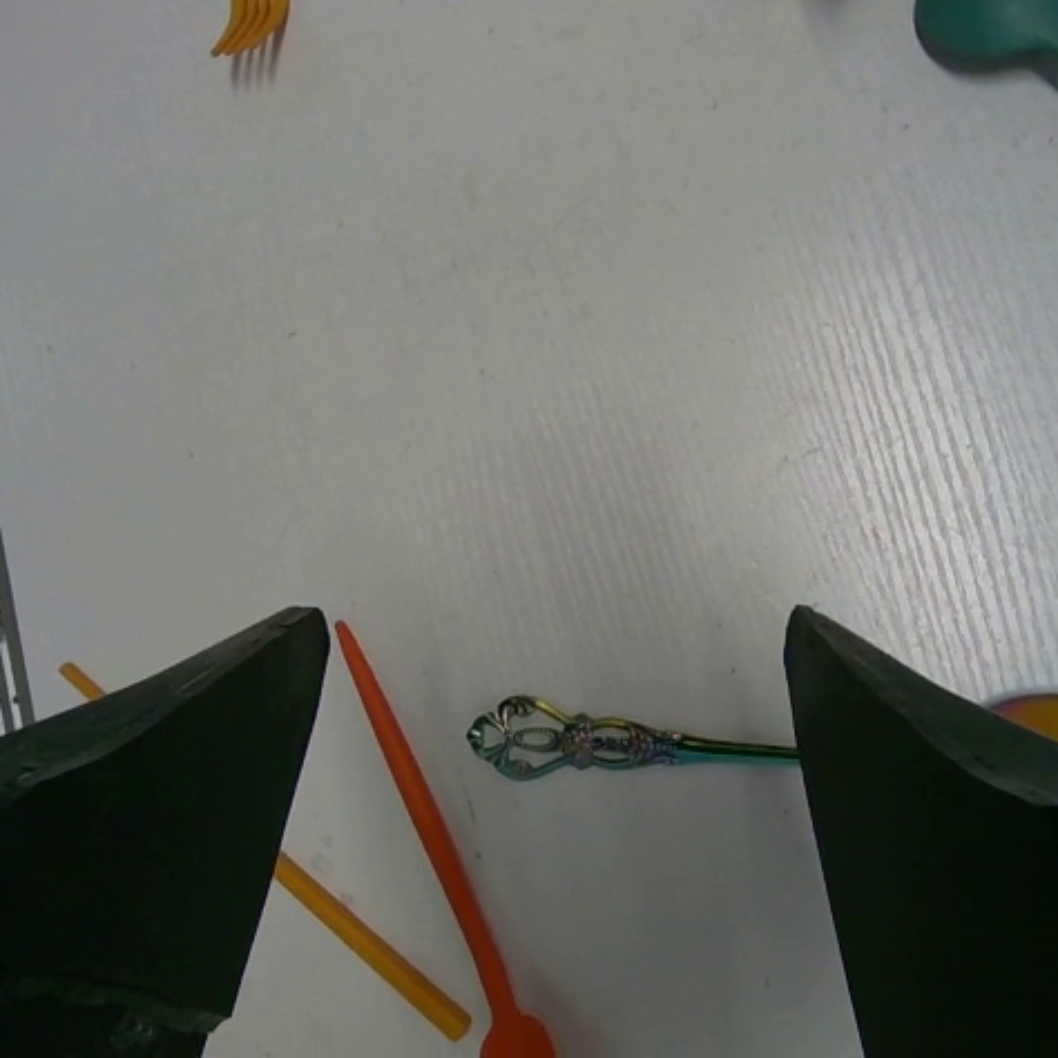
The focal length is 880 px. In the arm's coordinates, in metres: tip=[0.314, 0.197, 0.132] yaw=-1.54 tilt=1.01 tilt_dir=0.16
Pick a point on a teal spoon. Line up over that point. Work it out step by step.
Teal spoon: pixel (969, 25)
Going straight down, the gripper lands at: (651, 632)
Gap right in the picture ≈ 0.095 m
Gap up in the picture ≈ 0.173 m
Picture right, in the arm's axes = (cos(yaw), sin(yaw)) = (cos(-1.54), sin(-1.54)) = (0.031, -1.000)
Picture up, in the arm's axes = (-sin(yaw), cos(yaw)) = (1.000, 0.031)
Move = gap right * picture right + gap up * picture up = 0.095 * (0.031, -1.000) + 0.173 * (1.000, 0.031) = (0.176, -0.090) m
New position = tip + move = (0.314, 0.197) + (0.176, -0.090) = (0.490, 0.107) m
Distance to move = sqrt(0.176^2 + (-0.090)^2) = 0.198 m
Lined up already (within 0.02 m)? 0.198 >= 0.02, so no
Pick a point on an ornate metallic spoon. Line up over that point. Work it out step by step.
Ornate metallic spoon: pixel (532, 739)
Going straight down, the gripper lands at: (651, 632)
Gap right in the picture ≈ -0.037 m
Gap up in the picture ≈ -0.034 m
Picture right, in the arm's axes = (cos(yaw), sin(yaw)) = (cos(-1.54), sin(-1.54)) = (0.031, -1.000)
Picture up, in the arm's axes = (-sin(yaw), cos(yaw)) = (1.000, 0.031)
Move = gap right * picture right + gap up * picture up = -0.037 * (0.031, -1.000) + (-0.034) * (1.000, 0.031) = (-0.035, 0.036) m
New position = tip + move = (0.314, 0.197) + (-0.035, 0.036) = (0.279, 0.233) m
Distance to move = sqrt((-0.035)^2 + 0.036^2) = 0.050 m
Lined up already (within 0.02 m)? 0.050 >= 0.02, so no
